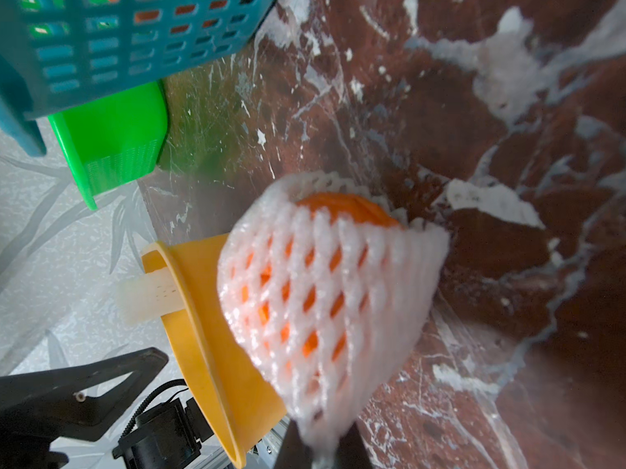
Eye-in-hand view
the blue basket at x=40, y=54 less than 4 inches from the end effector fingertips
Yes or no?
No
how much do i slide the jaws over and up or down so they're lined up on the perforated green basket at x=111, y=133
In inches, please. Number only. Use signs: + is right and up.
-7.9, 2.3
What's the remaining forward stroke to the perforated green basket at x=111, y=133 in inches? Number only.
8.5
